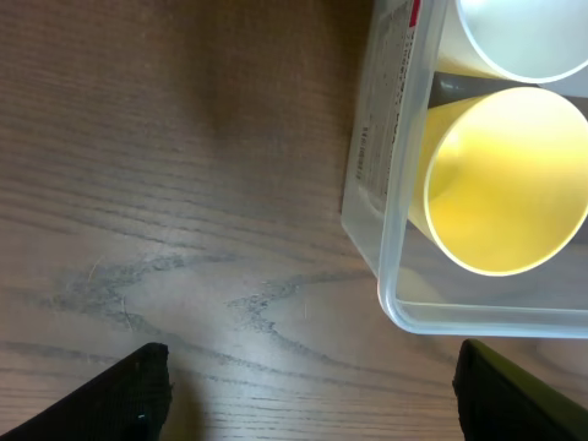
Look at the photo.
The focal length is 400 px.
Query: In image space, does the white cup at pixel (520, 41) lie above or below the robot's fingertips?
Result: above
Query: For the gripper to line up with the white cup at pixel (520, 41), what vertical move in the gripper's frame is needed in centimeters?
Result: up: 6.8 cm
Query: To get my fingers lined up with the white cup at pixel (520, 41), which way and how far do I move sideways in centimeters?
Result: right: 8.2 cm
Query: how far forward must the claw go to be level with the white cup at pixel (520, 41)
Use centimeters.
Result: ~9.3 cm
